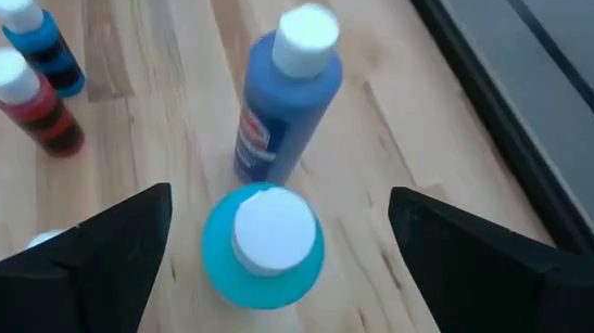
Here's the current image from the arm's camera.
> Relative to the TCP, is the white cap at column 306, row 38 off to the right?
Yes
> Along the gripper's axis, how far is the white cap at column 306, row 38 ahead of the jaws? Roughly is fine. Don't use digits.
Sixty-three millimetres
> how much sideways and how much vertical for the gripper to target the tall blue bottle at column 294, row 65
Roughly is fine. Don't use digits.
Ten millimetres to the right and thirty-one millimetres up
> Can you tell me how I should move the hand, sideways, vertically and forward or back, to get to the red bottle at column 26, row 99? Roughly is fine. Don't use digits.
One hundred fifty millimetres to the left, two millimetres up and one hundred seventeen millimetres forward
> If we only count the gripper's forward direction, how far is the tall blue bottle at column 294, row 65 from the fingertips? Roughly is fine. Don't use digits.
Sixty-eight millimetres
